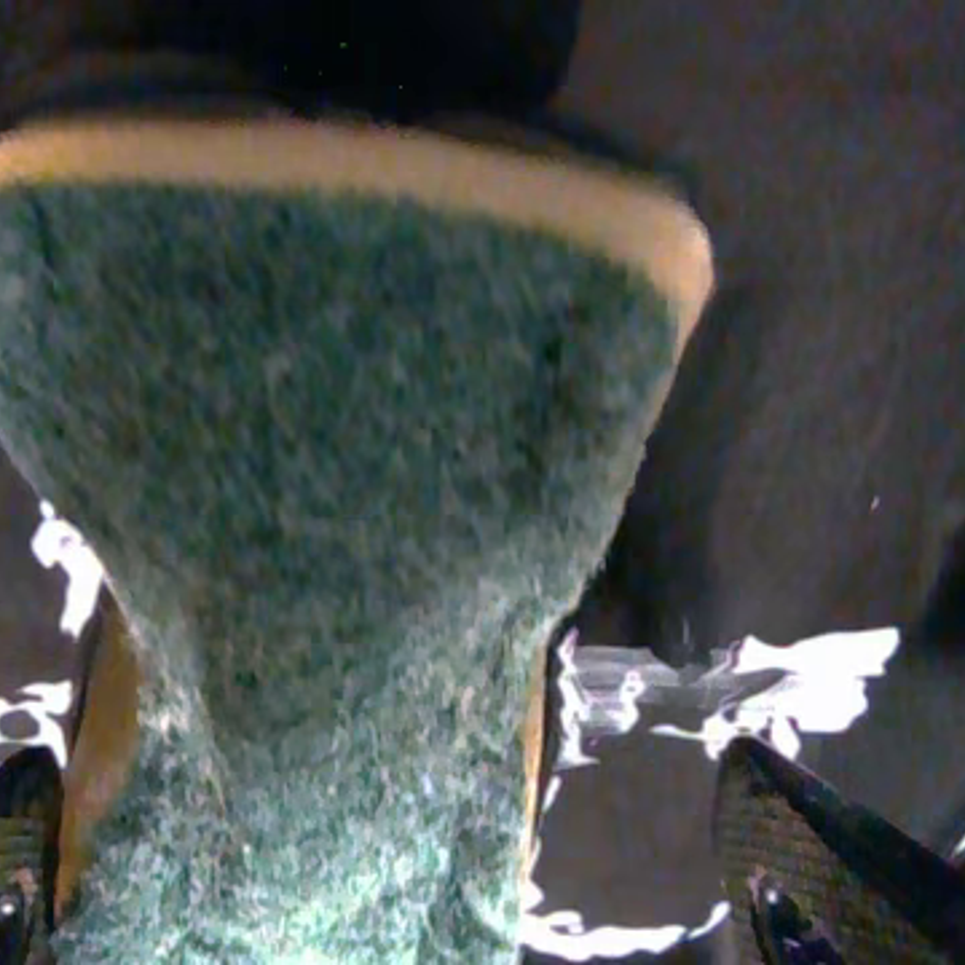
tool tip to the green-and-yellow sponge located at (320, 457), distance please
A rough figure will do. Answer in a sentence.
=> From the fingertips, the distance to the green-and-yellow sponge located at (320, 457) comes to 0.05 metres.
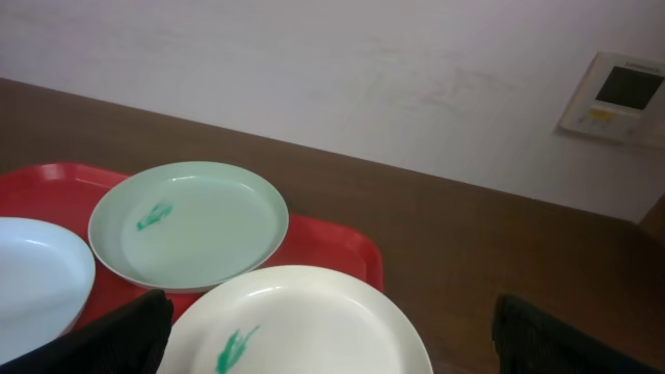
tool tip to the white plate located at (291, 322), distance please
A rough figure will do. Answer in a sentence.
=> From the fingertips, the distance to the white plate located at (291, 322) comes to 0.20 metres.
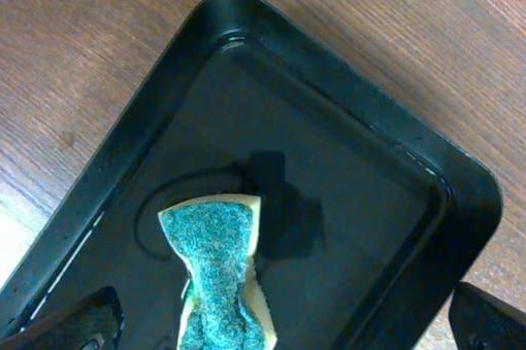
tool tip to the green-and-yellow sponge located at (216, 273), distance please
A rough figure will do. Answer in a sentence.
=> From the fingertips, the distance to the green-and-yellow sponge located at (216, 273) comes to 0.09 metres.
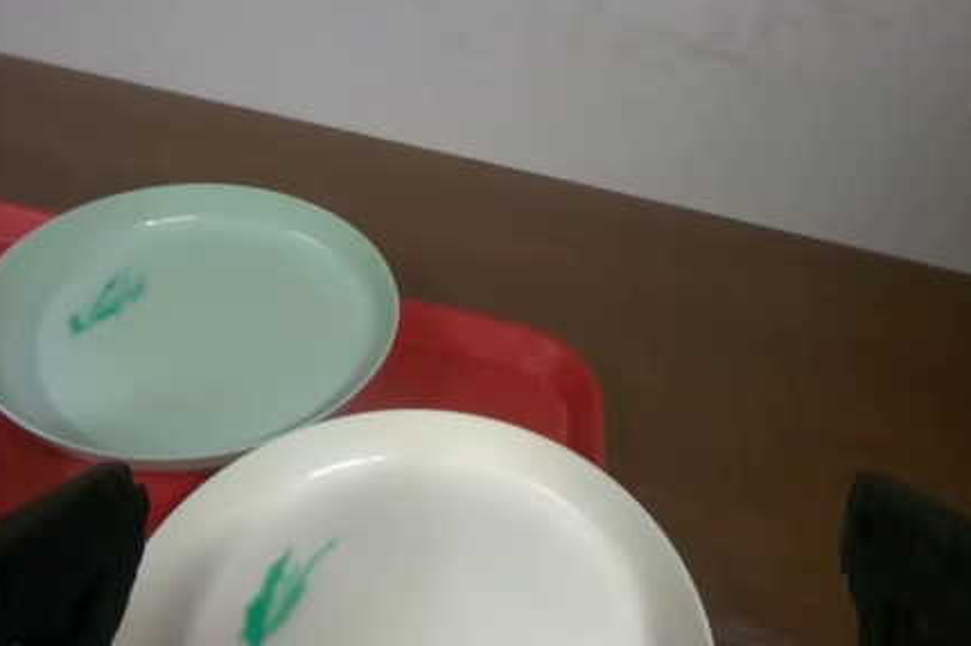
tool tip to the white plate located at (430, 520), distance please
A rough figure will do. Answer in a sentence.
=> From the fingertips, the distance to the white plate located at (430, 520) comes to 0.21 metres.
